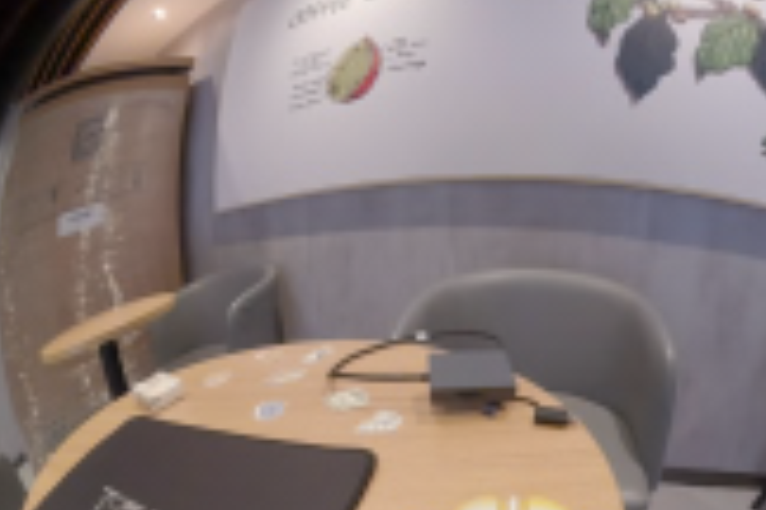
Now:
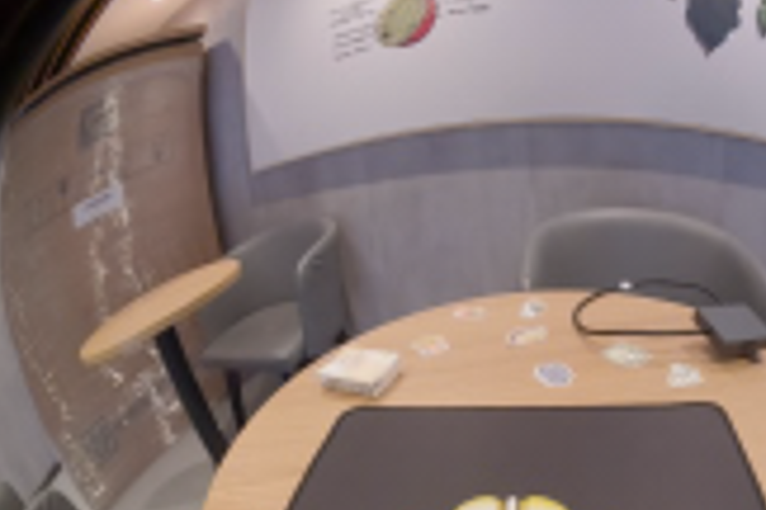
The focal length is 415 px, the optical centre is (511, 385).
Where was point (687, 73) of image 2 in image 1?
[612, 124]
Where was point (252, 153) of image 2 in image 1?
[216, 194]
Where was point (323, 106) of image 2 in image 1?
[277, 155]
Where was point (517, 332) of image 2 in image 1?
[282, 373]
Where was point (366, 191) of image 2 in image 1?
[306, 242]
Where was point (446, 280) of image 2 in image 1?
[372, 336]
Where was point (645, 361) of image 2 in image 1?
[358, 405]
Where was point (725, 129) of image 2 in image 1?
[651, 184]
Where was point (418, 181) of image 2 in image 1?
[350, 236]
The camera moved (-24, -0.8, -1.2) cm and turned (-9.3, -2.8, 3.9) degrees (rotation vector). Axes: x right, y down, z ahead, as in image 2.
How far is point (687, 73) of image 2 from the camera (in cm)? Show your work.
Same point in image 1: (612, 124)
Lens distortion: too large to triangulate
Depth ≈ 86.8 cm
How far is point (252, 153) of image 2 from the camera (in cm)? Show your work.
Same point in image 1: (216, 194)
Lens distortion: too large to triangulate
Depth ≈ 127.8 cm
